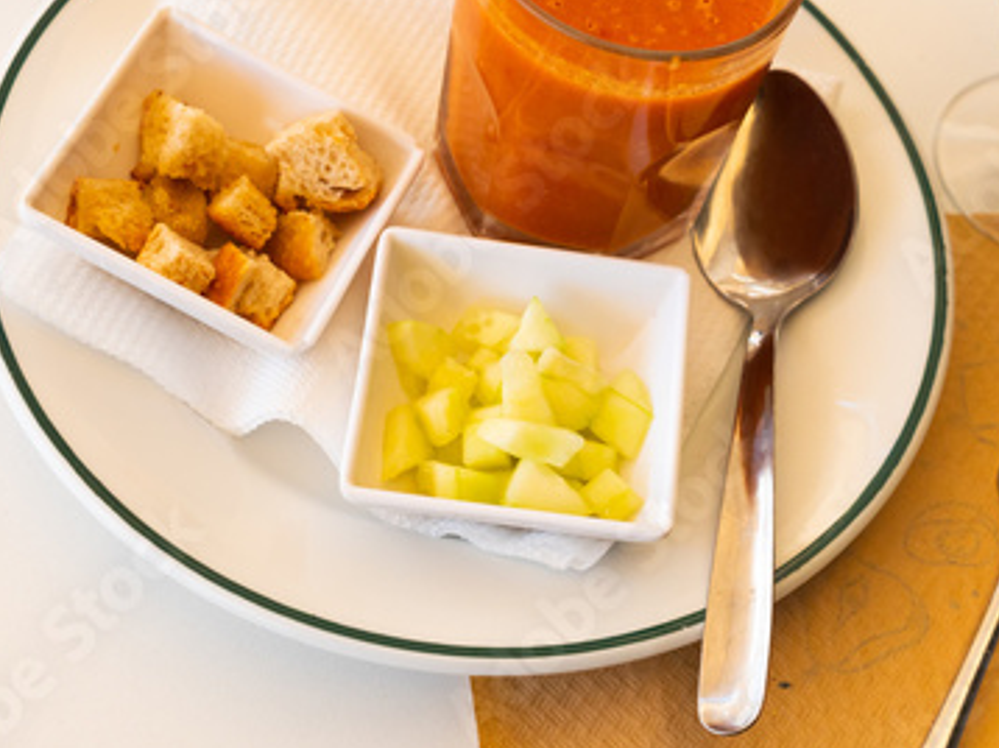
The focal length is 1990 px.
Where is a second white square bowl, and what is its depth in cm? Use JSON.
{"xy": [576, 308], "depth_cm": 52.0}
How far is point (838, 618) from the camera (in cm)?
50.8
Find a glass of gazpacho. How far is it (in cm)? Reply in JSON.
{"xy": [615, 18], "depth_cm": 49.8}
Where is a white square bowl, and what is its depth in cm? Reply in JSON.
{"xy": [241, 118], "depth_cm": 53.6}
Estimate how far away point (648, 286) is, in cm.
51.4
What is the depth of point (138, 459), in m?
0.49
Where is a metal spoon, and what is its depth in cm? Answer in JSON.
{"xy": [765, 277], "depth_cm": 53.7}
